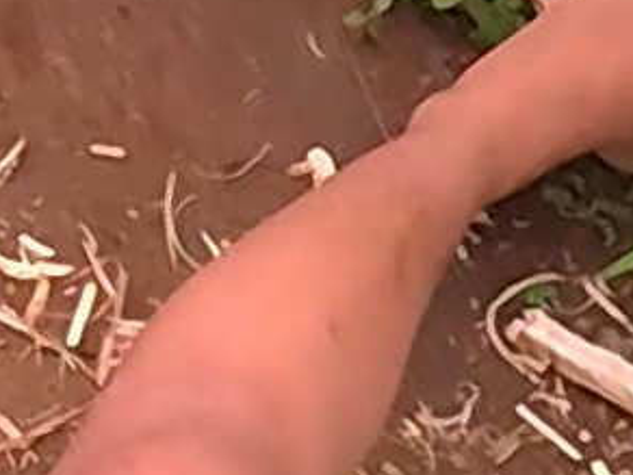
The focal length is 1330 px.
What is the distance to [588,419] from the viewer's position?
73.4 cm

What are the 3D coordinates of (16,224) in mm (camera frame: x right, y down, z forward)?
(-164, -7, 714)

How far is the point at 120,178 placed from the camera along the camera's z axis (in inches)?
29.43

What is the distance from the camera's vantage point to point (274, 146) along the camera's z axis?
2.550 feet

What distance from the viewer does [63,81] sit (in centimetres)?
78.1

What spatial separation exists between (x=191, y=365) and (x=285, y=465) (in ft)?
0.194

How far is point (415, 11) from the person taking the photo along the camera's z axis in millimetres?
821

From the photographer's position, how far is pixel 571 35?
69.7 cm

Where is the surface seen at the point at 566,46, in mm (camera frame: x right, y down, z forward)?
(125, -96, 690)

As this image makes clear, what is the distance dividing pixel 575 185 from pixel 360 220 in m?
0.248

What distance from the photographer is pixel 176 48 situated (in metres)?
0.810

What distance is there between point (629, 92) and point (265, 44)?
0.237 metres

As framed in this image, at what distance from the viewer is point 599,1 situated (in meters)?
0.702

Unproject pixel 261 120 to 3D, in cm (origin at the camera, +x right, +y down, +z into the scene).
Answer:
(-3.3, -6.9, 78.4)

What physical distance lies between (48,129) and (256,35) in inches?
5.73

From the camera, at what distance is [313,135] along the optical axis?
78.0 cm
